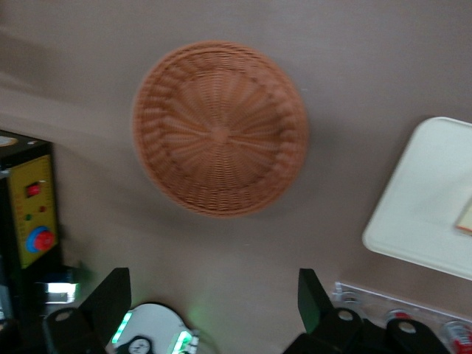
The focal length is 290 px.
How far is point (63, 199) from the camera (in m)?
0.65
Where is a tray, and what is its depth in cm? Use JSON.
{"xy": [423, 200], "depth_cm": 50.4}
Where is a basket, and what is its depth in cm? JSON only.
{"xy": [220, 128], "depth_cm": 50.9}
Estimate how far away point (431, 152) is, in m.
0.47
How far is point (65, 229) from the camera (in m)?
0.68
